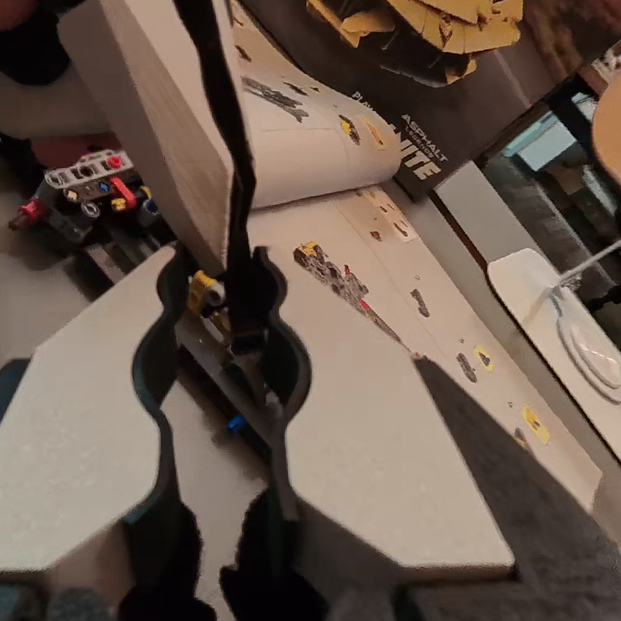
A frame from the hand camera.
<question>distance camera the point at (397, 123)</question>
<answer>around 18.0 in</answer>
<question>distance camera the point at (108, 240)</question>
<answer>around 8.8 in</answer>
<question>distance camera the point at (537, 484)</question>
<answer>around 3.1 in</answer>
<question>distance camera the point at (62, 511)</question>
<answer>around 2.6 in</answer>
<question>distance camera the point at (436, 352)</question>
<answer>around 14.0 in</answer>
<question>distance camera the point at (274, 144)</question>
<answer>around 11.7 in</answer>
